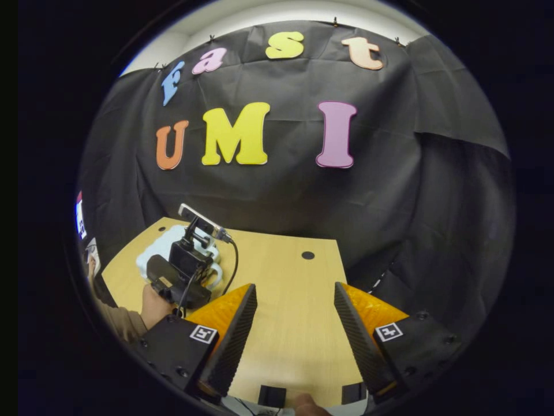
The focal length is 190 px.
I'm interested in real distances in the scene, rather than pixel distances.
* **range pixel column 329, row 244 to pixel column 294, row 87:** 840 mm.
* **pixel column 334, row 89 depth value:** 645 mm.
* **pixel of the worktop:** column 284, row 288
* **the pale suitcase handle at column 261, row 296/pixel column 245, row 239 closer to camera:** Not in the image.
